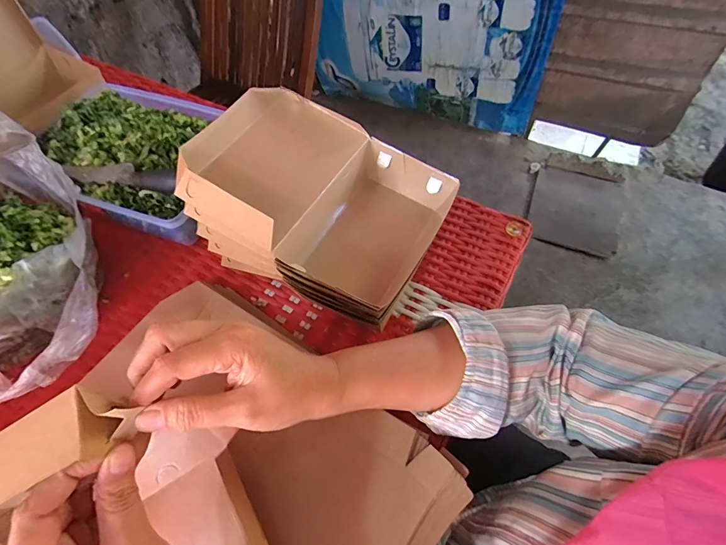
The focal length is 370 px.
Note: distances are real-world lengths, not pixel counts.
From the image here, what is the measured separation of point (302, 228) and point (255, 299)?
11.5cm

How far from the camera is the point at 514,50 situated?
1359 mm

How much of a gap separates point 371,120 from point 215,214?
4.612ft

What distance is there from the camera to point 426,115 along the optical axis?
1.687 m

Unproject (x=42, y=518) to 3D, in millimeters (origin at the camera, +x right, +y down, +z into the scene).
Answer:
(-154, 118, 179)

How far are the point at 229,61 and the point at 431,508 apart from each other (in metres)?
1.273

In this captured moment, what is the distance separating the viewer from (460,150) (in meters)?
1.557

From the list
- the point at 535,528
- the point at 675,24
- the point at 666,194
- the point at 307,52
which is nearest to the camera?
the point at 535,528

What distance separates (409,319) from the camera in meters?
0.399

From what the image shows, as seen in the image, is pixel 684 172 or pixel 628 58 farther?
pixel 684 172

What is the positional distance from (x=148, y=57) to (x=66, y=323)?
4.351 feet

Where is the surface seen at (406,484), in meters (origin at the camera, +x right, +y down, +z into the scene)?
(0.036, 0.174, 0.306)

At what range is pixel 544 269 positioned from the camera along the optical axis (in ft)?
4.376

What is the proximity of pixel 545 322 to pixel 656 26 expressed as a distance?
1.491 meters

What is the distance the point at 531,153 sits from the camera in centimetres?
163.2

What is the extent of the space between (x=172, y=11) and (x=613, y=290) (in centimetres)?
180.4

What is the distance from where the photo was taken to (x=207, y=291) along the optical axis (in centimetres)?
40.4

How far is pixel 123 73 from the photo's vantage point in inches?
24.80

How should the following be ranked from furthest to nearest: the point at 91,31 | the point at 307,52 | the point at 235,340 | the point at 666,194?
the point at 666,194 > the point at 91,31 > the point at 307,52 > the point at 235,340

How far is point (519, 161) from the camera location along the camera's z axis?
1.574 metres

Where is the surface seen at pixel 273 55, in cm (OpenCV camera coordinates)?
(-25.6, -61.9, 106.8)

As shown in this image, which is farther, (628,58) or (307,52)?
(628,58)

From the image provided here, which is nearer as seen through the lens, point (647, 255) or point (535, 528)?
point (535, 528)
